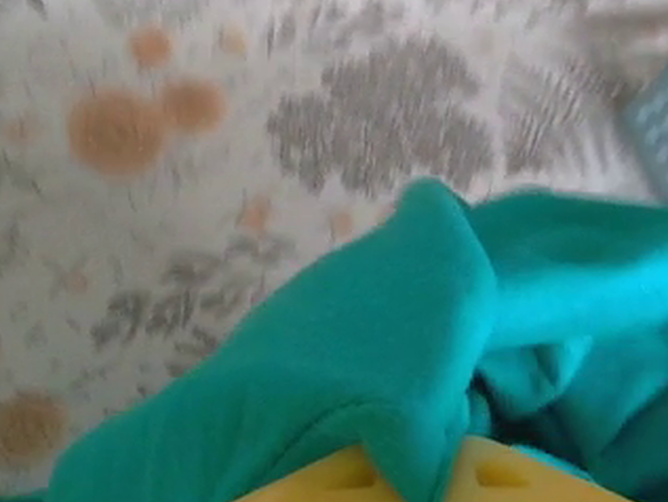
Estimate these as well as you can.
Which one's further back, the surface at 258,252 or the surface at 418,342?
It would be the surface at 258,252.

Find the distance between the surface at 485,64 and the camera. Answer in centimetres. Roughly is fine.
I'd say 52cm.

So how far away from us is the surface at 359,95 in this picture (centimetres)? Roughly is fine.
47cm, roughly.

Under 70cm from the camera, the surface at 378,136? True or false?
True

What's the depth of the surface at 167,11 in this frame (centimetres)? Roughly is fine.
44cm or so.

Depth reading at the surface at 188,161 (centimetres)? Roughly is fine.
The depth is 41cm.

